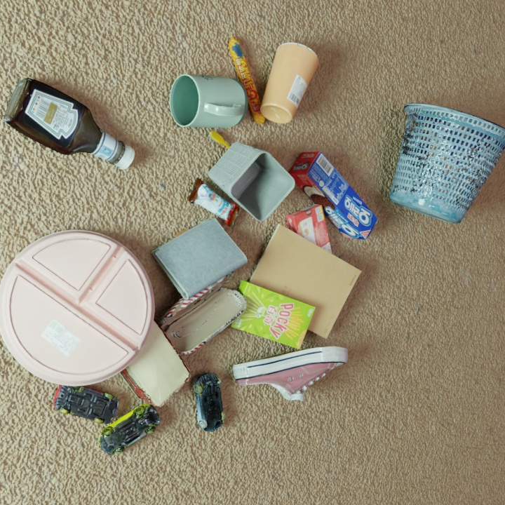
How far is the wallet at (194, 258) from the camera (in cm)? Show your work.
Opposite edges: (168, 277), (231, 237)
Actual size ≈ 12.3 cm
Apparent size = √((231 − 168)² + (277 − 237)²) = 75 px
Focal length ≈ 640 px
Depth = focal length × actual size ÷ apparent size = 640 × 12.3 ÷ 75 = 105.0 cm
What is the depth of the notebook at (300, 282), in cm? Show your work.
Opposite edges: (261, 256), (344, 305)
Actual size ≈ 18.1 cm
Apparent size = √((344 − 261)² + (305 − 256)²) = 96 px
Depth = focal length × actual size ÷ apparent size = 640 × 18.1 ÷ 96 = 120.7 cm
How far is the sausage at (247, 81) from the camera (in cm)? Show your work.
Opposite edges: (231, 37), (262, 124)
Actual size ≈ 16.0 cm
Apparent size = √((262 − 231)² + (124 − 37)²) = 92 px
Depth = focal length × actual size ÷ apparent size = 640 × 16.0 ÷ 92 = 111.3 cm
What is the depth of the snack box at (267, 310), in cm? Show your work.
Opposite edges: (238, 287), (314, 312)
Actual size ≈ 14.5 cm
Apparent size = √((314 − 238)² + (312 − 287)²) = 80 px
Depth = focal length × actual size ÷ apparent size = 640 × 14.5 ÷ 80 = 116.0 cm
